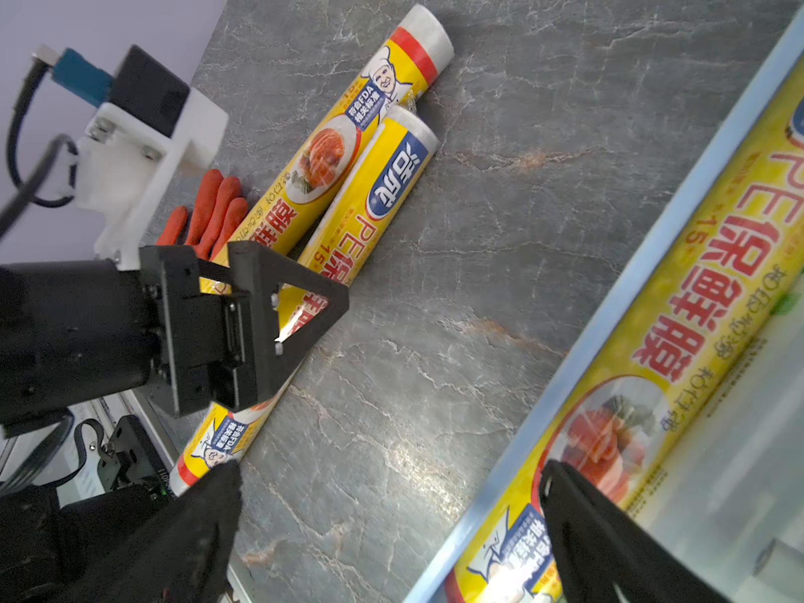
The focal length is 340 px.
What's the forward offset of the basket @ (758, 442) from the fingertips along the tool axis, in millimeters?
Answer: 20
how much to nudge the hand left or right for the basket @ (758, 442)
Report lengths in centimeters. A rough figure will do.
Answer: right 13
